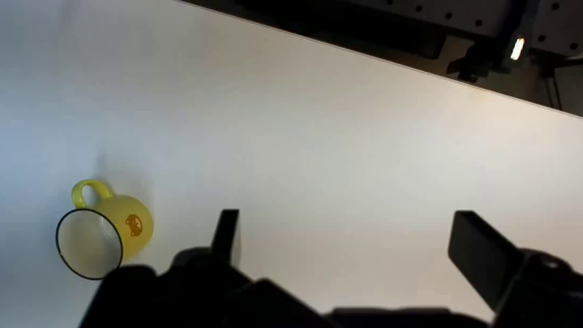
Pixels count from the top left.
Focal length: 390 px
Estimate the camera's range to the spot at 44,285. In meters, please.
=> 0.615
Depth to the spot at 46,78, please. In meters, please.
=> 0.547
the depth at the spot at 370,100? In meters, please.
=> 0.478
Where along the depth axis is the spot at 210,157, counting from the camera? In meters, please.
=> 0.526
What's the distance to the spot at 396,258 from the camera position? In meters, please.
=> 0.506
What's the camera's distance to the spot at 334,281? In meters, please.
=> 0.527
